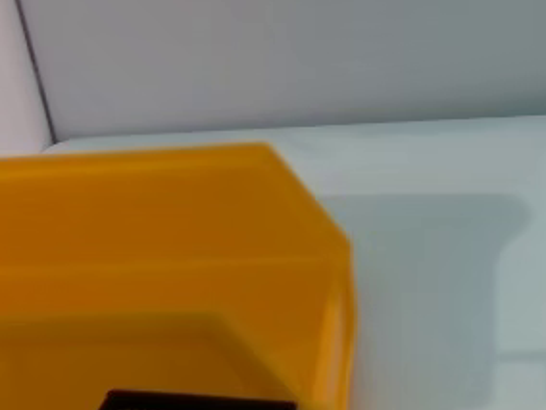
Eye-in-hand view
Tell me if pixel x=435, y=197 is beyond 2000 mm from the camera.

no

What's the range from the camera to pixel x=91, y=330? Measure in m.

Approximately 0.457 m.

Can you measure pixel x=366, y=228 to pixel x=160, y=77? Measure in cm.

approx 22.5 cm

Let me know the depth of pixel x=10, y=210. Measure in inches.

Its depth is about 23.0 in.

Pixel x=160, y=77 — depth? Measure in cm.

The camera is 85.2 cm from pixel x=160, y=77.

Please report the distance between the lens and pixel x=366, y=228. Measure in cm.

Maybe 71.1 cm.

